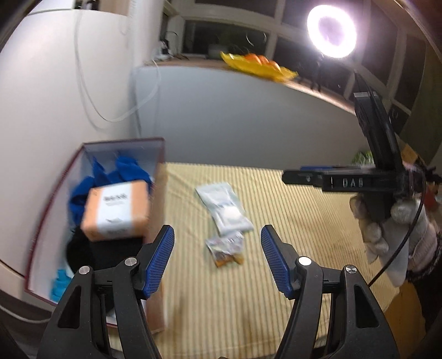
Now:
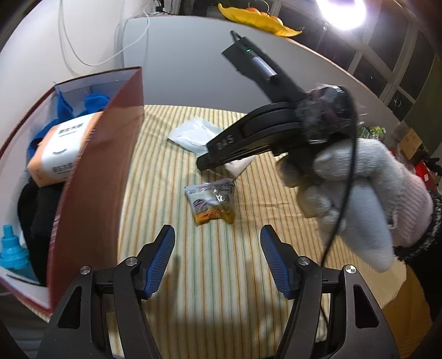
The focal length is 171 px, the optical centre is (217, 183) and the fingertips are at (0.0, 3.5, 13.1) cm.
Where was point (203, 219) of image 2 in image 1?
[221, 263]
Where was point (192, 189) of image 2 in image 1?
[213, 242]
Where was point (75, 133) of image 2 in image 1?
[123, 205]
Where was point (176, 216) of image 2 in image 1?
[203, 263]
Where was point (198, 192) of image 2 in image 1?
[217, 243]
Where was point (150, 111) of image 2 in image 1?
[171, 170]
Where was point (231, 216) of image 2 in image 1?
[241, 258]
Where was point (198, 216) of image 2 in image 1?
[218, 261]
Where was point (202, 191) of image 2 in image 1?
[220, 242]
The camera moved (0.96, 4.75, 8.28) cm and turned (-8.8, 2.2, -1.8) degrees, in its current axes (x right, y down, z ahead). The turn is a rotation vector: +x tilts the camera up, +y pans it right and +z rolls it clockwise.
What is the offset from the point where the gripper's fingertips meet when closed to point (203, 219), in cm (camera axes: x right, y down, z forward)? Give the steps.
In image 1: (221, 263)
Lens distortion: too large to triangulate
Depth by eye ~ 17.9 cm
Right of the camera = (x - centre x) * depth / focal length = (203 - 217) * 17.9 / 171 = -1.5 cm
Down from the camera = (y - centre y) * depth / focal length = (219 - 183) * 17.9 / 171 = 3.8 cm
Offset = (right, down, depth) - fingertips = (-1.5, 3.8, 17.9) - (0.0, 3.5, 13.1) = (-1.5, 0.3, 4.8) cm
Between the fingers? no
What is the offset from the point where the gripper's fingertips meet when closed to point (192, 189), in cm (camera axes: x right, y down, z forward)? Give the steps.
In image 1: (213, 242)
Lens distortion: too large to triangulate
Depth by eye ~ 19.4 cm
Right of the camera = (x - centre x) * depth / focal length = (192 - 217) * 19.4 / 171 = -2.8 cm
Down from the camera = (y - centre y) * depth / focal length = (189 - 183) * 19.4 / 171 = 0.7 cm
Offset = (right, down, depth) - fingertips = (-2.8, 0.7, 19.4) - (0.0, 3.5, 13.1) = (-2.8, -2.8, 6.3) cm
Between the fingers? no
